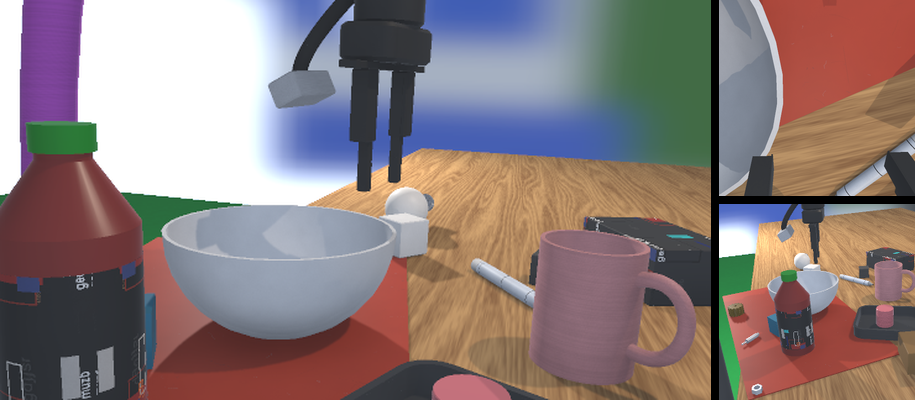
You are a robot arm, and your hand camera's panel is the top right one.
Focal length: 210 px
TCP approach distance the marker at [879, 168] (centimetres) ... 9
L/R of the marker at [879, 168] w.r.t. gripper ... right
